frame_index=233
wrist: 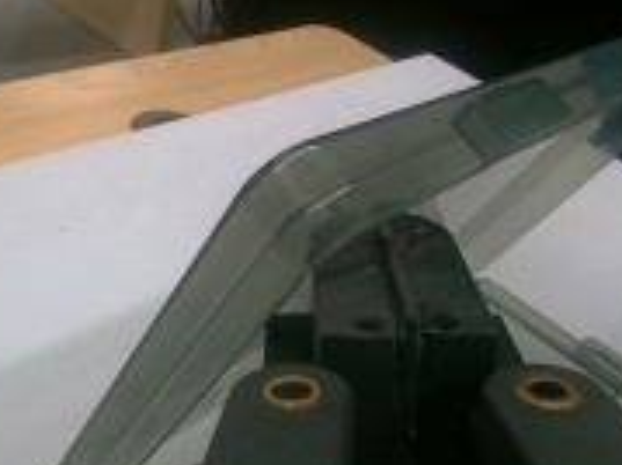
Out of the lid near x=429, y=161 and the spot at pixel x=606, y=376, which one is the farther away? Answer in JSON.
{"answer": "spot at pixel x=606, y=376"}
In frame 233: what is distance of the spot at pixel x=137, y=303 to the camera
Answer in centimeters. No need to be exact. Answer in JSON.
{"answer_cm": 30}
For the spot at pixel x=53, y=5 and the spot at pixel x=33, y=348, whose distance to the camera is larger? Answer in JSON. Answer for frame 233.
{"answer": "spot at pixel x=53, y=5"}
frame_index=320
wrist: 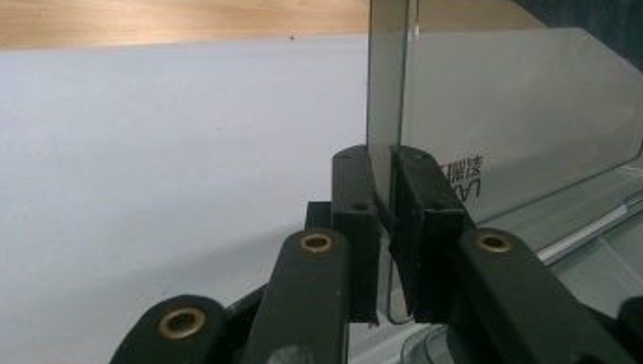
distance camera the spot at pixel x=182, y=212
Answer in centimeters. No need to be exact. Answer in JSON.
{"answer_cm": 16}
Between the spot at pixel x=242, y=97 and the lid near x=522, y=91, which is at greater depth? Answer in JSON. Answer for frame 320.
{"answer": "spot at pixel x=242, y=97"}
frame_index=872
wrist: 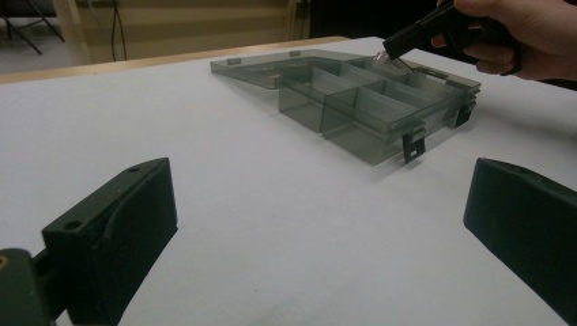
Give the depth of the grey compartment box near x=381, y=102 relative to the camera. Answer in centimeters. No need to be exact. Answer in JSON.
{"answer_cm": 27}
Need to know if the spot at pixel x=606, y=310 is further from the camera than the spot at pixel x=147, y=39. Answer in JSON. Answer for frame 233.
{"answer": false}
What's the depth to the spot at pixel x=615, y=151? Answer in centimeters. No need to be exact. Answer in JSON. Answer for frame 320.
{"answer_cm": 21}
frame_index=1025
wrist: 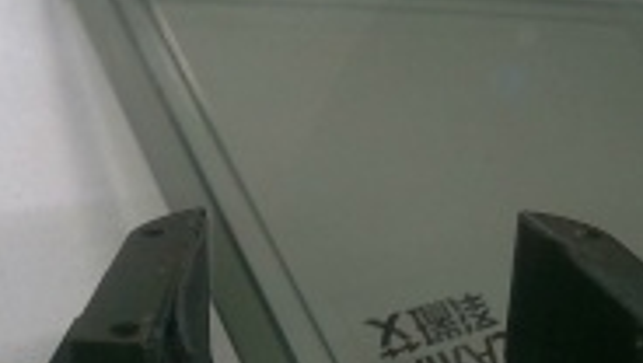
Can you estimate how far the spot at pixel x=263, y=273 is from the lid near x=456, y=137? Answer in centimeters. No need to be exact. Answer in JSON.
{"answer_cm": 7}
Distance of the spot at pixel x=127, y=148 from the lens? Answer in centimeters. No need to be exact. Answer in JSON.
{"answer_cm": 13}
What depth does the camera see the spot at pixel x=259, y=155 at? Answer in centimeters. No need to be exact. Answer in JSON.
{"answer_cm": 15}
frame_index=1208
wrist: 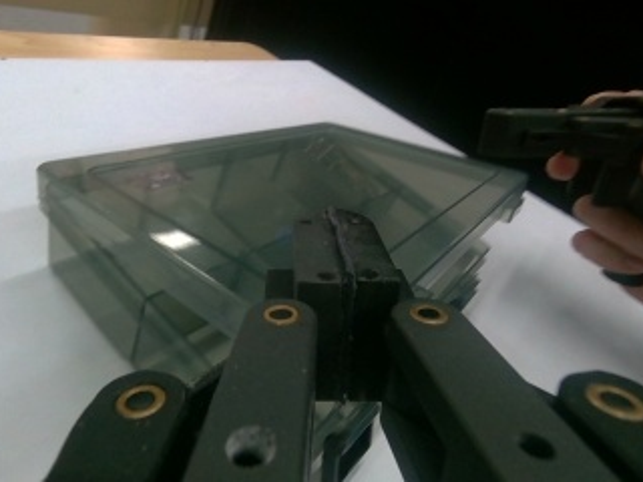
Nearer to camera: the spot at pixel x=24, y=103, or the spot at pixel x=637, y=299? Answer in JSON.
{"answer": "spot at pixel x=24, y=103"}
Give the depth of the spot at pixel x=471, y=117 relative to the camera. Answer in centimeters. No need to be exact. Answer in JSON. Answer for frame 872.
{"answer_cm": 36}
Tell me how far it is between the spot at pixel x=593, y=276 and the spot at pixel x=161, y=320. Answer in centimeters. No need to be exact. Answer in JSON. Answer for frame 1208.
{"answer_cm": 39}
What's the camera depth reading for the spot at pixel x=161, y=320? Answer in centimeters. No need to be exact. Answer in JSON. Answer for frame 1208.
{"answer_cm": 14}
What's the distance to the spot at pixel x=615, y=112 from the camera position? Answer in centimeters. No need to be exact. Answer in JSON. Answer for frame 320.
{"answer_cm": 20}
